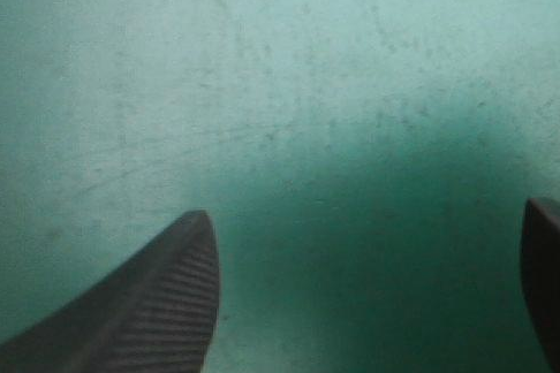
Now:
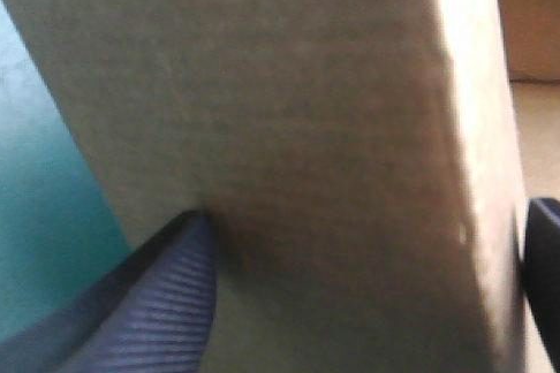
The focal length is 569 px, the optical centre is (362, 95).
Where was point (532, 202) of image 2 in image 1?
on the gripper
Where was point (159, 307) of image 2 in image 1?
on the gripper
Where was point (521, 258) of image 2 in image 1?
on the gripper
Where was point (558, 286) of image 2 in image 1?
on the gripper
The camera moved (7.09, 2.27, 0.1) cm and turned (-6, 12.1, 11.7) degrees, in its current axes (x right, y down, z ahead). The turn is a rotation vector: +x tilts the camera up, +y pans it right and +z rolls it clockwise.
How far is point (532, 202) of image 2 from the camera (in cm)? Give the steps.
Match in image 1: it moves with the camera, so can't triangulate
Depth by eye ≈ 11.5 cm
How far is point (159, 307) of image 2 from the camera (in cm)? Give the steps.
Match in image 1: it moves with the camera, so can't triangulate
Depth by eye ≈ 9.1 cm
